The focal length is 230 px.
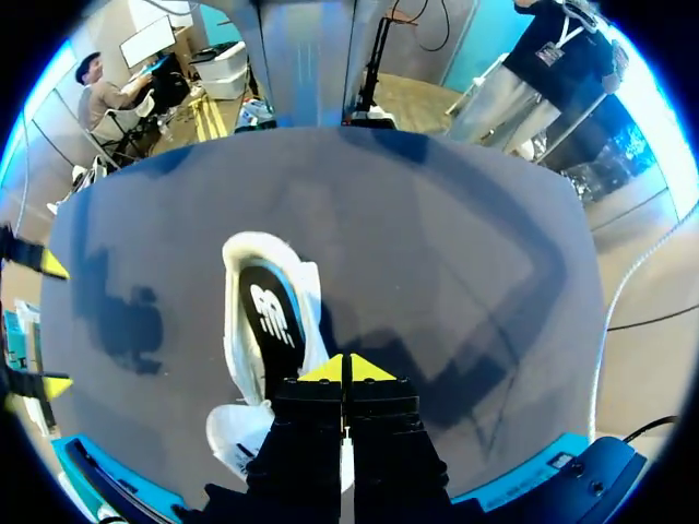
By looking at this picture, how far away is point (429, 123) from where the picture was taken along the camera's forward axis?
1413 millimetres

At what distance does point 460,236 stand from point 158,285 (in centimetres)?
44.8

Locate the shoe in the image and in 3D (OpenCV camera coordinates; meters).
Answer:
[268,328], at (-0.070, 0.054, 0.190)

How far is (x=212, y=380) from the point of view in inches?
8.99

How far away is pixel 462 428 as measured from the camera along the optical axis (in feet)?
0.77

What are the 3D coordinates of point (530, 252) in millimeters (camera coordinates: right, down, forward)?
(325, -26, 318)

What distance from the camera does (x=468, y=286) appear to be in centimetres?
29.0

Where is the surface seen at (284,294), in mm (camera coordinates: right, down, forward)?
(-50, 22, 178)

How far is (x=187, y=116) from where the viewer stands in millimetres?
1293

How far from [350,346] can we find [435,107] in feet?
6.61

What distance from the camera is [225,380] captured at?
0.23 m

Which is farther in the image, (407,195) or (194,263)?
(407,195)

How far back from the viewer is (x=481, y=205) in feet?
1.08

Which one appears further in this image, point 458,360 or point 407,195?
point 407,195

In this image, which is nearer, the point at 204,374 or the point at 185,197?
the point at 204,374

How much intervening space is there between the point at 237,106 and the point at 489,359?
2068mm

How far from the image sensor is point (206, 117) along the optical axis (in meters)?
1.30

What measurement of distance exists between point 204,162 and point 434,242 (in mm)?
391
